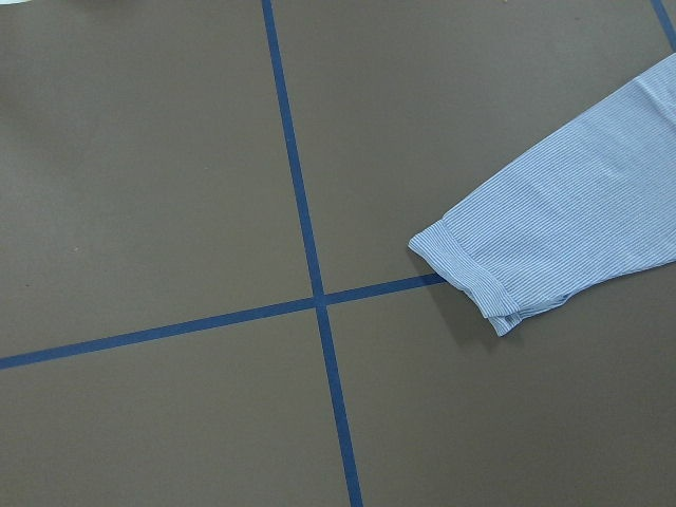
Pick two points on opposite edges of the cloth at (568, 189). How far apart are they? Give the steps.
Actual span ≈ 14.2 cm
Opposite edges: (538, 144), (624, 274)
Span in pixels = √((624 - 538)² + (274 - 144)²) = 156 px
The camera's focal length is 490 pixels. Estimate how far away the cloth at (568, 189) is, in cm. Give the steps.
Depth = focal length · actual span / span in pixels = 490 · 14.2 / 156 = 44.6 cm
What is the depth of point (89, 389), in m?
0.428
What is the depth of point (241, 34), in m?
0.517
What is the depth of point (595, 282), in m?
0.431
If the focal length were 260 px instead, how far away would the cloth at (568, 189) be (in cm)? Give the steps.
Depth = focal length · actual span / span in pixels = 260 · 14.2 / 156 = 23.7 cm
